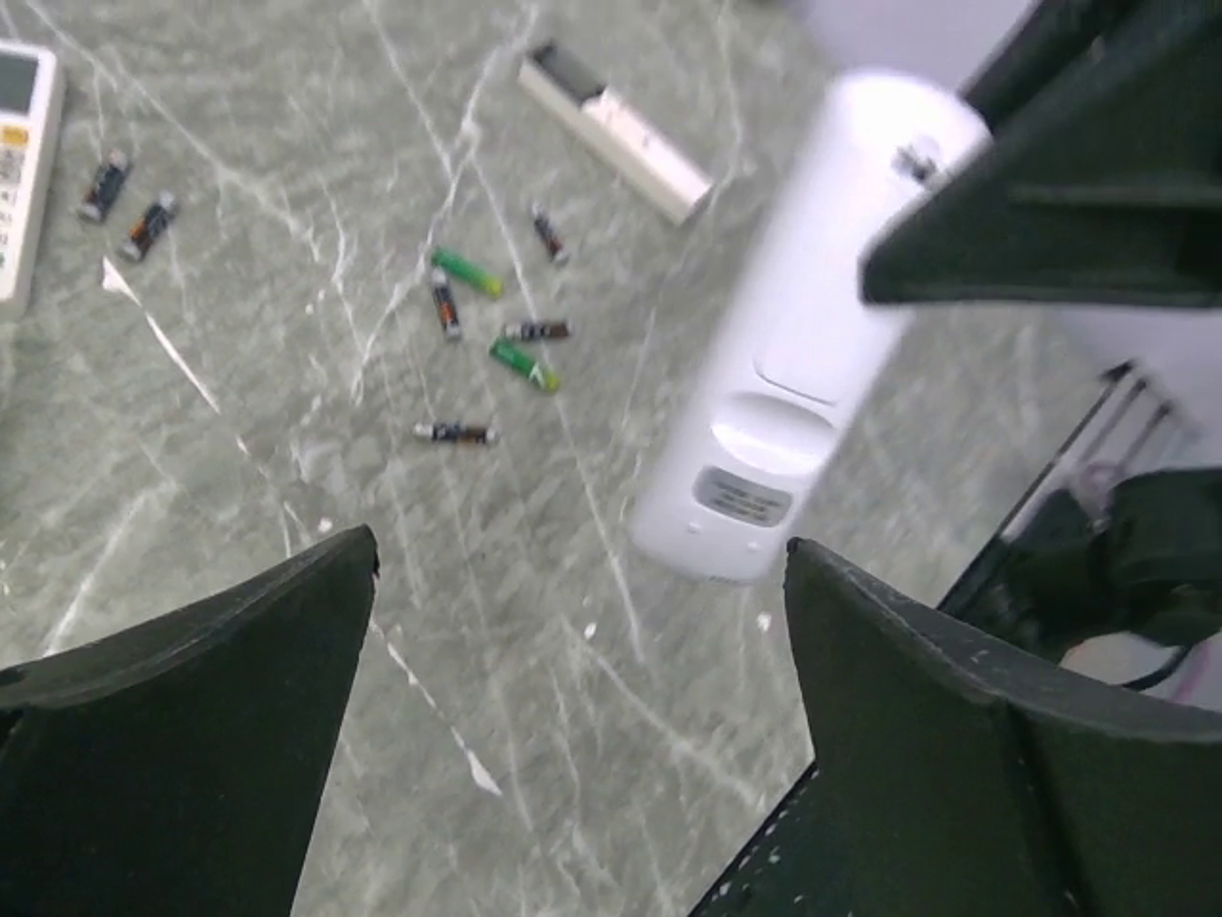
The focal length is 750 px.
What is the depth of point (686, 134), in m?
0.561
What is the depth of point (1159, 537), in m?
0.395
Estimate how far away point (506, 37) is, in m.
0.529
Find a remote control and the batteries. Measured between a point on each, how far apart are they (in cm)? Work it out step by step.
Remote control: at (802, 362), depth ≈ 18.8 cm
Batteries: at (463, 272), depth ≈ 43.5 cm
Gap in the image plane ≈ 15.9 cm
Depth gap = 43.5 - 18.8 = 24.7 cm
Total distance = √(gap in the image plane² + depth gap²) = √(15.9² + 24.7²) = 29.4 cm
